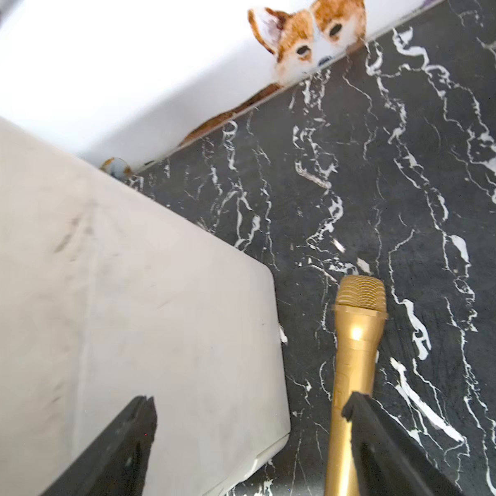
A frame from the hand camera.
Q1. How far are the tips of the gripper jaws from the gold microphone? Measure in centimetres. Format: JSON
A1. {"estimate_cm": 17.9}

